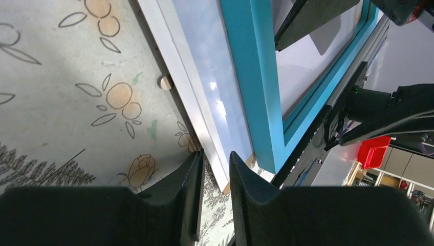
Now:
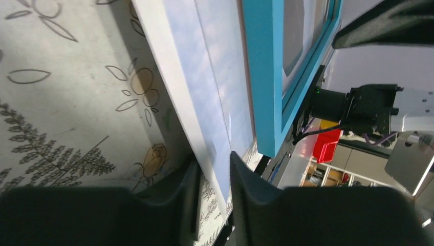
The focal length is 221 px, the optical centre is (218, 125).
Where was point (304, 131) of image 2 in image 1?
[338, 135]
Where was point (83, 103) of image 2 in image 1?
[54, 120]
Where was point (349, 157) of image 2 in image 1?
[409, 163]
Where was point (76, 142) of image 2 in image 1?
[49, 155]
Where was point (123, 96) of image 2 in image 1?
[98, 111]
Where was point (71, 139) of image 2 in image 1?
[44, 153]
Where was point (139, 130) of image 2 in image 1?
[120, 142]
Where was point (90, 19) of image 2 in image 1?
[53, 42]
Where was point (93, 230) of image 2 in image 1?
on the gripper
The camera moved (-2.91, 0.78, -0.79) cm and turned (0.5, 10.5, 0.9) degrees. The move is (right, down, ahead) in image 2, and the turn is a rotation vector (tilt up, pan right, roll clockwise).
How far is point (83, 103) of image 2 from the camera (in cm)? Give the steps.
In image 1: (54, 120)
Lens distortion: small
Without the rotation = (54, 120) rotated by (-0.5, -10.5, -0.9) degrees = (-20, 125)
Parallax in x = -20 - 83 = -103 px
Pixels from centre = -20 - 218 = -238 px
Depth = (focal length * move right - pixels from centre * move ahead) / parallax = (221 * (-2.91) - (-238) * (-0.79)) / (-103) = (-643.11 - 188.02) / (-103) = -831.13 / (-103) = 8.1 cm
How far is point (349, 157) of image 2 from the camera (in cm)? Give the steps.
In image 1: (409, 163)
Lens distortion: small
Without the rotation = (409, 163) rotated by (-0.5, -10.5, -0.9) degrees = (348, 158)
Parallax in x = 348 - 349 = -1 px, too small to triangulate
Depth ~ 418.7 cm
